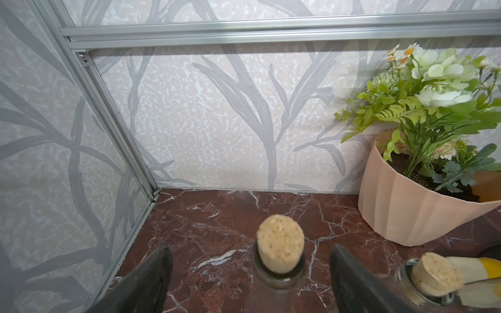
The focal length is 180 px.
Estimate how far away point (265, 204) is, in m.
0.50
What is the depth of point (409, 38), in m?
0.31
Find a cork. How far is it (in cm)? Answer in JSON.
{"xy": [437, 277], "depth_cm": 12.0}
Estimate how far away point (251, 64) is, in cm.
35.7
